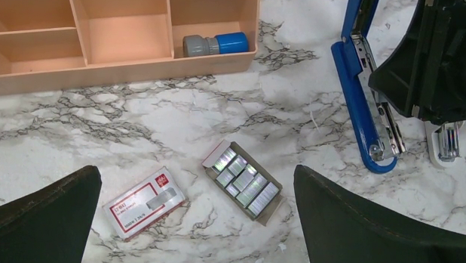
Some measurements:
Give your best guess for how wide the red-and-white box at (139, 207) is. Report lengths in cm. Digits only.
3.7
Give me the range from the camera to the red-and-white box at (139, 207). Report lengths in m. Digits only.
0.297
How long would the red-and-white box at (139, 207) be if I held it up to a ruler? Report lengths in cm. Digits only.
6.6
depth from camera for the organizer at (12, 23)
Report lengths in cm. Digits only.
31.1
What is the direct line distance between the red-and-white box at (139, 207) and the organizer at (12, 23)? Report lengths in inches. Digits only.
8.4
